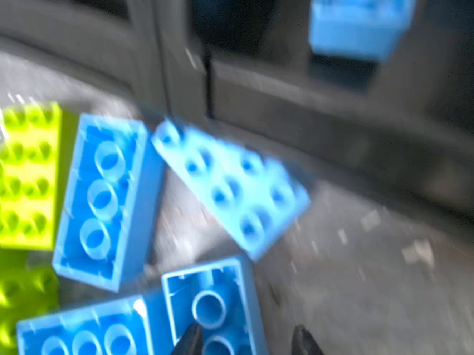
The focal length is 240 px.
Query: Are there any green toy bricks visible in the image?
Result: Yes, yellowish-green toy bricks are visible at the left side of the image.
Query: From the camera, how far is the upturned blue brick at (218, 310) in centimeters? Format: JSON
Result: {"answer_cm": 9.2}
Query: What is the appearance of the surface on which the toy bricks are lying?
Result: The toy bricks are lying on a grey, mottled surface.
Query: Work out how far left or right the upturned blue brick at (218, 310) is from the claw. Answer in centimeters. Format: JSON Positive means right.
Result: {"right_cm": -1.1}
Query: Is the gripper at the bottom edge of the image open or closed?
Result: The gripper is open, as its two dark tips are visibly apart.
